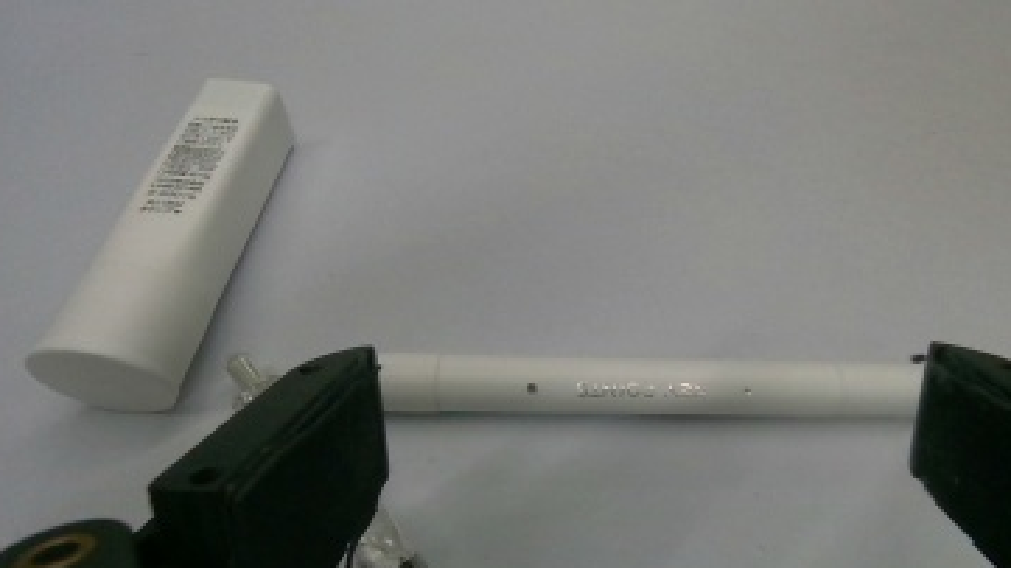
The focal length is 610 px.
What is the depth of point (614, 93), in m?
0.206
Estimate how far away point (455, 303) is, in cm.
15.3
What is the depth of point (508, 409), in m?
0.136
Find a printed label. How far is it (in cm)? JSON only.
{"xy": [189, 163], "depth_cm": 14.2}
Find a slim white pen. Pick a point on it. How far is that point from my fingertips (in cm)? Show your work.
Where the fingertips would meet: pixel (637, 376), depth ≈ 11.4 cm
Slim white pen: pixel (651, 387), depth ≈ 13.9 cm
Ahead = object depth − fingertip depth = 13.9 − 11.4 = 2.5 cm
Right of the fingertips ≈ 0.5 cm
Down from the fingertips ≈ 0.4 cm
Straight-line distance = √(ahead² + right² + down²) = √(2.5² + 0.5² + 0.4²) = 2.6 cm
